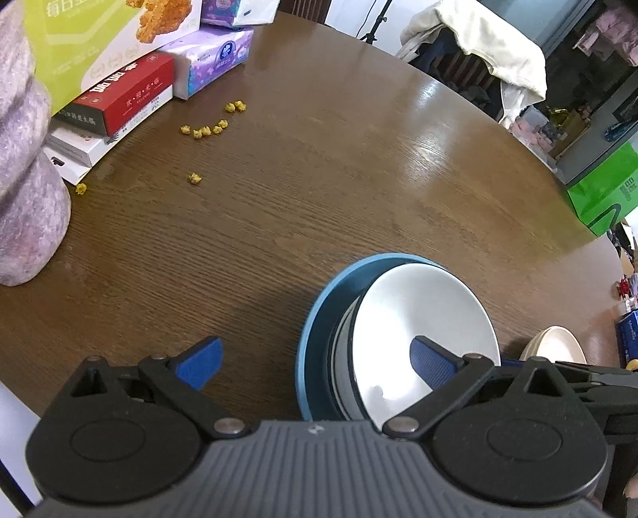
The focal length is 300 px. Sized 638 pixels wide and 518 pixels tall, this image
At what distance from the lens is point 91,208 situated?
201 mm

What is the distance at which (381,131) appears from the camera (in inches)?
14.31

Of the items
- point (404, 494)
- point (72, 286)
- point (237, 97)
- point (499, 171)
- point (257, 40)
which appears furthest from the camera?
point (499, 171)

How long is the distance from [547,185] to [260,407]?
2.472 feet

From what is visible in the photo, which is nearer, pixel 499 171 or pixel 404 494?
pixel 404 494

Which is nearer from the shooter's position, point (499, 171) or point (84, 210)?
point (84, 210)

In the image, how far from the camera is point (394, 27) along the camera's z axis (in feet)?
3.923

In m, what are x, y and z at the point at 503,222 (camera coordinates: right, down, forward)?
(0.275, -0.065, 0.381)

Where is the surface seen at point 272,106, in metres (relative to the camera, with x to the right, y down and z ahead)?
(-0.055, -0.193, 0.319)

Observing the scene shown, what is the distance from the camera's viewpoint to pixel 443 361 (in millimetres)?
107

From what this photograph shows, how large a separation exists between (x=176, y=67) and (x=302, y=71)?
7.99 inches

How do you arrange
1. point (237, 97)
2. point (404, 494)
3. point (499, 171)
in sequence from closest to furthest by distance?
point (404, 494) → point (237, 97) → point (499, 171)

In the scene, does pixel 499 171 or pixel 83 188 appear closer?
pixel 83 188

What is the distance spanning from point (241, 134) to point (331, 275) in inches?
6.88

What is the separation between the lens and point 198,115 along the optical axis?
0.279 meters

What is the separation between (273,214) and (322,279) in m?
0.071

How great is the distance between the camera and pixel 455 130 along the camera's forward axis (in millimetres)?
451

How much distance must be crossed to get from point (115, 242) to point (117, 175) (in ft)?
0.233

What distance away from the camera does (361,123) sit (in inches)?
14.08

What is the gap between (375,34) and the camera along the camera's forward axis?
1.261 metres

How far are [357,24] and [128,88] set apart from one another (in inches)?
62.73

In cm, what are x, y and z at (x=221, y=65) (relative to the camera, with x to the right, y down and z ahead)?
(-11.9, -24.9, 29.3)

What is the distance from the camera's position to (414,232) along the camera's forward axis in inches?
11.96
